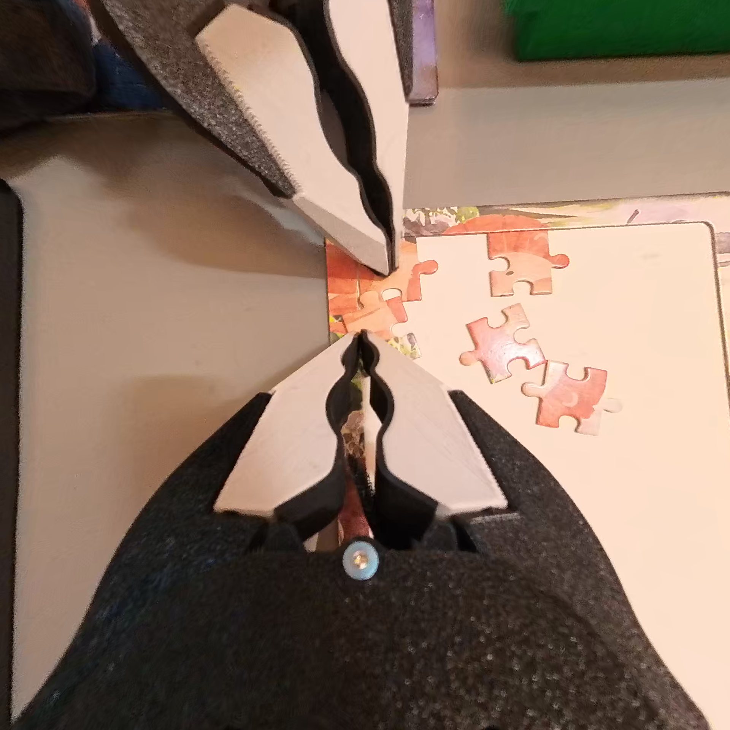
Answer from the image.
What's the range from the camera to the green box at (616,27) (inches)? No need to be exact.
6 inches
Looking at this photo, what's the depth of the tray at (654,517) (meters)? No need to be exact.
0.15 meters
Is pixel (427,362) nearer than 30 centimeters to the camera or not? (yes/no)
yes
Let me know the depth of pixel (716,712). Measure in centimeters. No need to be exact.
15 centimeters
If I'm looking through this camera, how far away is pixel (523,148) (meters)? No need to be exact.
0.17 meters
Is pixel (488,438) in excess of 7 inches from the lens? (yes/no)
no
